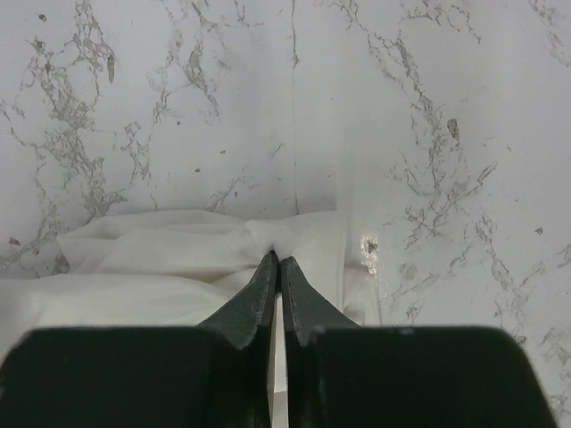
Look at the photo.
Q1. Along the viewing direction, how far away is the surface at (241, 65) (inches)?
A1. 9.8 inches

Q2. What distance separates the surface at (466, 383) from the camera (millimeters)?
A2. 30 millimeters

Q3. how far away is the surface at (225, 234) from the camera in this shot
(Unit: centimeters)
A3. 23.6 centimeters

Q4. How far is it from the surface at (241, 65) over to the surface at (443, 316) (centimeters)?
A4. 23.4 centimeters

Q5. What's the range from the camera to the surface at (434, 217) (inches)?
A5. 9.8 inches

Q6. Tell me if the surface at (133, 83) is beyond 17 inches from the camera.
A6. no

